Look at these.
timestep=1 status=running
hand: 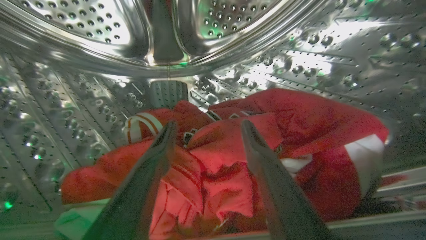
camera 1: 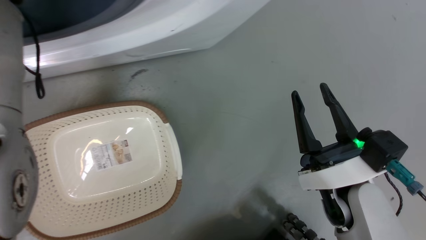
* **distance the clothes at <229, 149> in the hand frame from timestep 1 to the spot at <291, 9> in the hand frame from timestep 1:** 10.1 inches
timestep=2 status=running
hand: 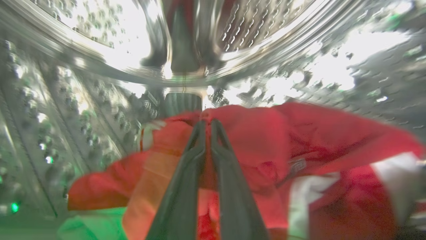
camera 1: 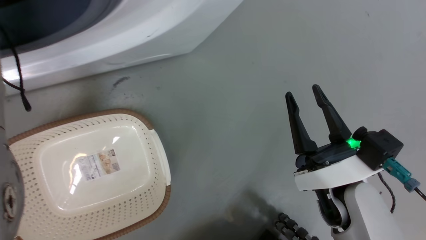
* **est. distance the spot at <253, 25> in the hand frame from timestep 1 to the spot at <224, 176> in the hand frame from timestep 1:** 10.2 inches
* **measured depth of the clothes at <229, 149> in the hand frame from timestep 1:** 5.7 inches
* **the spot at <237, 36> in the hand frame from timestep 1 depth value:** 11.6 inches
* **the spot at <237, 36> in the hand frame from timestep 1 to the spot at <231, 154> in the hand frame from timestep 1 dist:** 9.3 inches
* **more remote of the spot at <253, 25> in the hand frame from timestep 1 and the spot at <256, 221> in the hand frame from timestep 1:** the spot at <253, 25> in the hand frame from timestep 1
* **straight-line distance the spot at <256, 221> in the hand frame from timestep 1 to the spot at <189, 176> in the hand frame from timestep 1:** 2.5 inches
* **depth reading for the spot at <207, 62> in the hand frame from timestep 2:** 12.6 inches
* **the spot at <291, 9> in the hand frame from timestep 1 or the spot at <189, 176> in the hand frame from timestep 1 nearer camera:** the spot at <189, 176> in the hand frame from timestep 1
